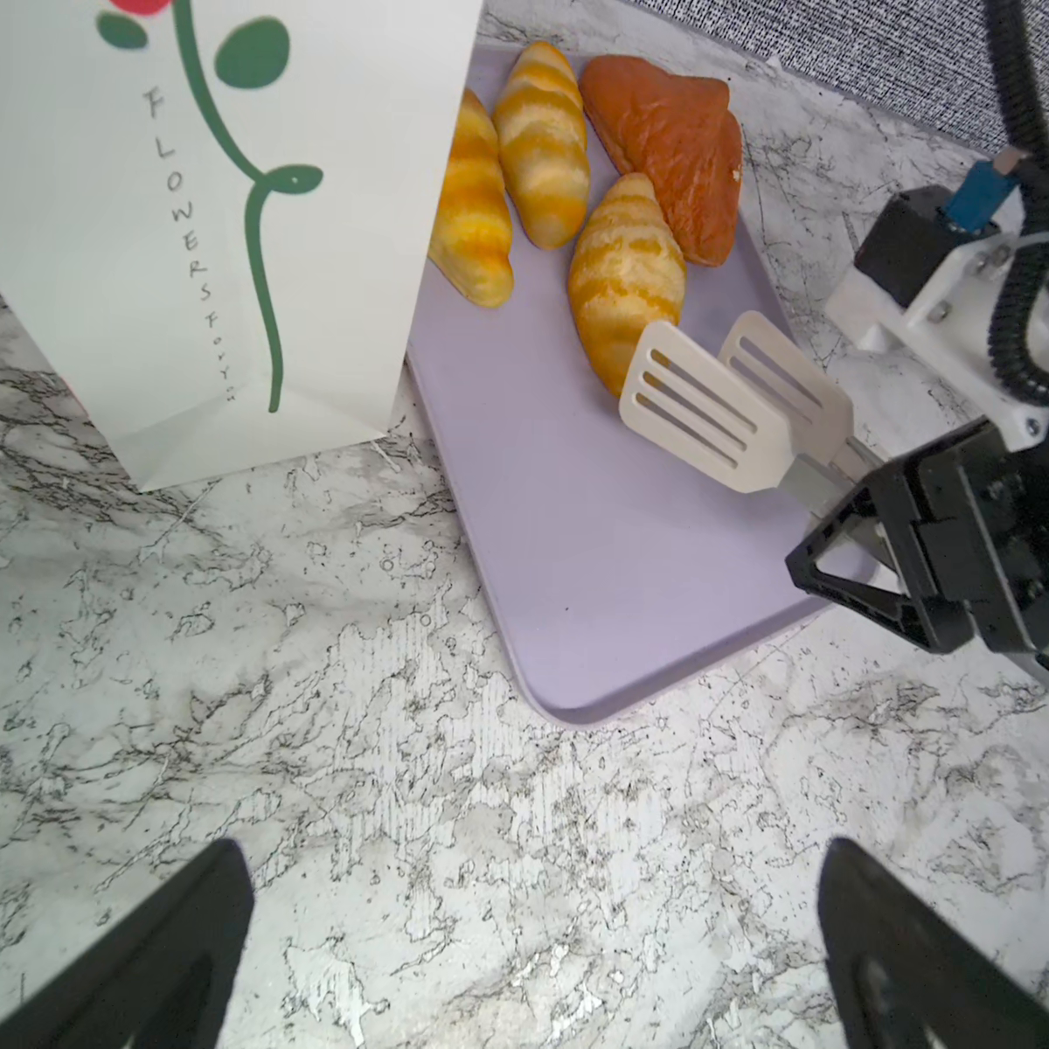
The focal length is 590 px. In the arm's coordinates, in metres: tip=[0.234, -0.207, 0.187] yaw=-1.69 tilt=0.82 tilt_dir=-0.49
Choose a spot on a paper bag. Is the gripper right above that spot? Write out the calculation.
Paper bag: at (180, 165)
Where the gripper would land: (369, 780)
Error right in the image ≈ -0.072 m
Error up in the image ≈ 0.135 m
Image right, in the arm's axes = (cos(yaw), sin(yaw)) = (cos(-1.69), sin(-1.69)) = (-0.119, -0.993)
Image up, in the arm's axes = (-sin(yaw), cos(yaw)) = (0.993, -0.119)
Move = error right * image right + error up * image up = -0.072 * (-0.119, -0.993) + 0.135 * (0.993, -0.119) = (0.143, 0.055) m
Target = tip + move = (0.234, -0.207) + (0.143, 0.055) = (0.377, -0.152) m
Length of the move = sqrt(0.143^2 + 0.055^2) = 0.153 m
Lined up (within 0.02 m)? 0.153 >= 0.02, so no
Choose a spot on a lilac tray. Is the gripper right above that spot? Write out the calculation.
Lilac tray: at (635, 577)
Where the gripper would land: (369, 780)
Error right in the image ≈ 0.136 m
Error up in the image ≈ 0.095 m
Image right, in the arm's axes = (cos(yaw), sin(yaw)) = (cos(-1.69), sin(-1.69)) = (-0.119, -0.993)
Image up, in the arm's axes = (-sin(yaw), cos(yaw)) = (0.993, -0.119)
Move = error right * image right + error up * image up = 0.136 * (-0.119, -0.993) + 0.095 * (0.993, -0.119) = (0.078, -0.146) m
Target = tip + move = (0.234, -0.207) + (0.078, -0.146) = (0.312, -0.353) m
Length of the move = sqrt(0.078^2 + (-0.146)^2) = 0.166 m
Lined up (within 0.02 m)? 0.166 >= 0.02, so no
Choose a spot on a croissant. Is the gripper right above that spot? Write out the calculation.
Croissant: at (628, 260)
Where the gripper would land: (369, 780)
Error right in the image ≈ 0.115 m
Error up in the image ≈ 0.251 m
Image right, in the arm's axes = (cos(yaw), sin(yaw)) = (cos(-1.69), sin(-1.69)) = (-0.119, -0.993)
Image up, in the arm's axes = (-sin(yaw), cos(yaw)) = (0.993, -0.119)
Move = error right * image right + error up * image up = 0.115 * (-0.119, -0.993) + 0.251 * (0.993, -0.119) = (0.236, -0.144) m
Target = tip + move = (0.234, -0.207) + (0.236, -0.144) = (0.470, -0.351) m
Length of the move = sqrt(0.236^2 + (-0.144)^2) = 0.276 m
Lined up (within 0.02 m)? 0.276 >= 0.02, so no
